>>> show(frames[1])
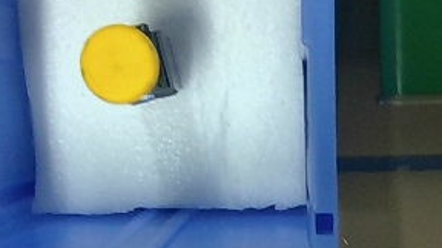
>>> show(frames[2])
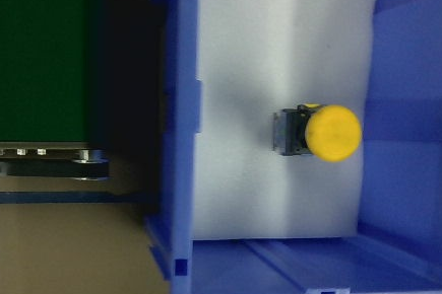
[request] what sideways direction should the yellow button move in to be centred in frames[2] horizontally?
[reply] Left.
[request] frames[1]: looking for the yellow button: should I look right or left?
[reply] Left.
